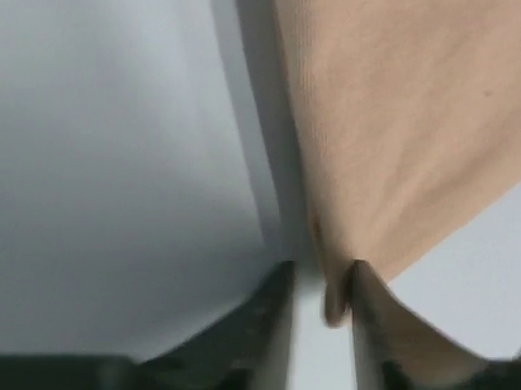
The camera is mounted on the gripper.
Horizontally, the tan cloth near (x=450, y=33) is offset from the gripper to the right.
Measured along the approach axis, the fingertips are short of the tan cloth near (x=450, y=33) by 75 mm.
